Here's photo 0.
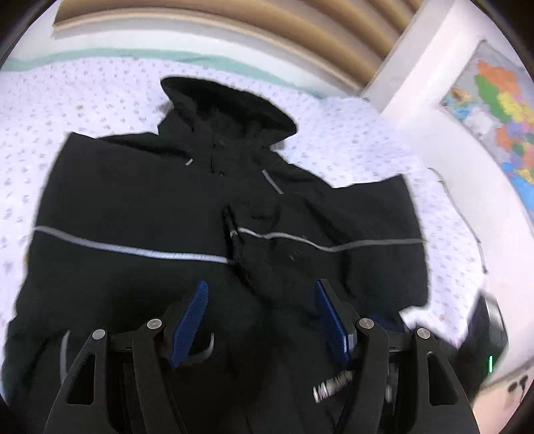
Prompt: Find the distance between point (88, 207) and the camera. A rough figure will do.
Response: approximately 15 centimeters

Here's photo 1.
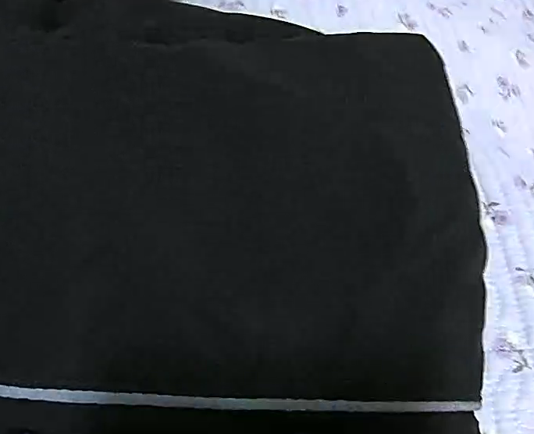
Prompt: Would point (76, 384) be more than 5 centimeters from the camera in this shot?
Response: yep

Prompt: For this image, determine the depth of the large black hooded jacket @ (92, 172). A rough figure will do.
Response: approximately 14 centimeters

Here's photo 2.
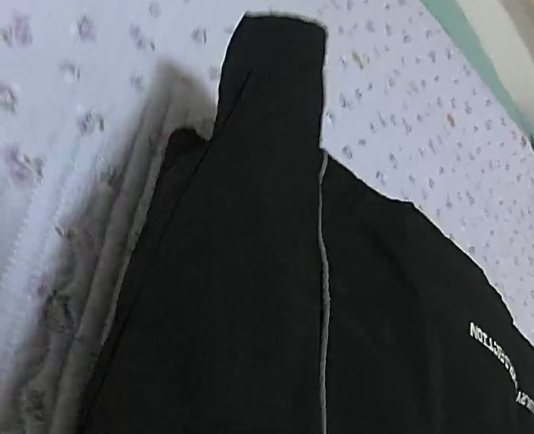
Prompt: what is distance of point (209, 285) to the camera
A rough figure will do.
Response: approximately 13 centimeters

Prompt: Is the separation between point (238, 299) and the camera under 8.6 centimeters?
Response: nope

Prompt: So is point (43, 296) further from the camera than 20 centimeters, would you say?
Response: nope

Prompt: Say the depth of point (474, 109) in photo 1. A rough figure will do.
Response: approximately 28 centimeters

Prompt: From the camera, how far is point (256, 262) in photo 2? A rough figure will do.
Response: approximately 14 centimeters

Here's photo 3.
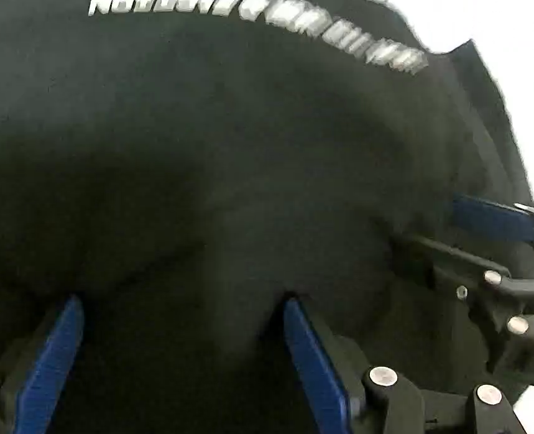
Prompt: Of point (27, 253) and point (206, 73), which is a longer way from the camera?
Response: point (206, 73)

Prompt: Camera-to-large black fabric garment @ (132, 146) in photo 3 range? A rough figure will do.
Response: approximately 12 centimeters

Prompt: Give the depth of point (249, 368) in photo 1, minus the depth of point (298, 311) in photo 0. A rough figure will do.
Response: -5 centimeters

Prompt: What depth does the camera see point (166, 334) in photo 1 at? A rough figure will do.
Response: approximately 12 centimeters

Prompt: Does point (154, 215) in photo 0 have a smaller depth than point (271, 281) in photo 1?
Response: nope

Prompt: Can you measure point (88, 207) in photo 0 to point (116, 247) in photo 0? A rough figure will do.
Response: approximately 6 centimeters

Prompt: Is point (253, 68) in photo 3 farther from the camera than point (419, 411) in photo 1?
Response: yep

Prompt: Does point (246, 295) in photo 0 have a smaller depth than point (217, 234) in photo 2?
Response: nope

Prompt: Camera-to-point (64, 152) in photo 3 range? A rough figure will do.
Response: approximately 11 centimeters

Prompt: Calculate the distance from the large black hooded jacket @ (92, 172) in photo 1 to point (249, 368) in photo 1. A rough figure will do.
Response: approximately 8 centimeters

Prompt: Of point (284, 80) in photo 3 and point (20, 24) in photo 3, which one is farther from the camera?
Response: point (284, 80) in photo 3

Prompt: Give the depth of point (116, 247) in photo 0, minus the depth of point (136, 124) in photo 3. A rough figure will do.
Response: 3 centimeters

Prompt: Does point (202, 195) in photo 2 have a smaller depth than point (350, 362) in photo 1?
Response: nope

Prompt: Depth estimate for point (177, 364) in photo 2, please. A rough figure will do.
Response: approximately 12 centimeters

